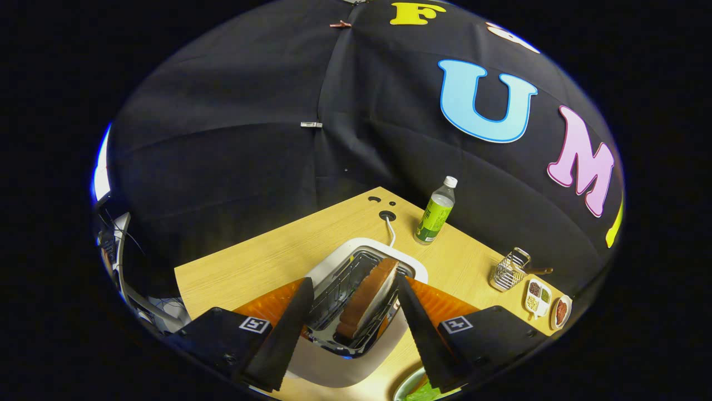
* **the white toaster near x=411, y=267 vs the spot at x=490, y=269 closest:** The white toaster near x=411, y=267
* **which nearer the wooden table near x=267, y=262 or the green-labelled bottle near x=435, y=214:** The wooden table
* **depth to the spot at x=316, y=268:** 7.5 in
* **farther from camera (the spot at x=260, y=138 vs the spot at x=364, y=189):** The spot at x=364, y=189
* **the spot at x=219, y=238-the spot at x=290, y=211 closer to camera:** The spot at x=219, y=238
